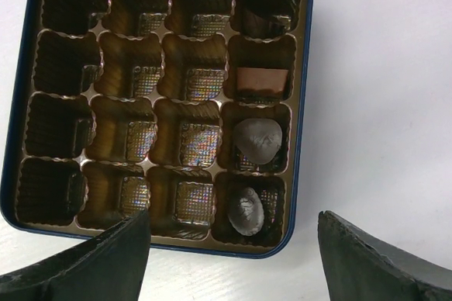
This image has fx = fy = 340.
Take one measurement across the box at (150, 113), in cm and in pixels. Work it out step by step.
Physical span ~ 18.3 cm
Edge pixels: (13, 102), (301, 127)
Apparent span = sqrt((301 - 13)**2 + (127 - 102)**2) = 289 px
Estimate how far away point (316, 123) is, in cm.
24.5
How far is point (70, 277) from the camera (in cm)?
7.8
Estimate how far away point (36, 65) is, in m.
0.220
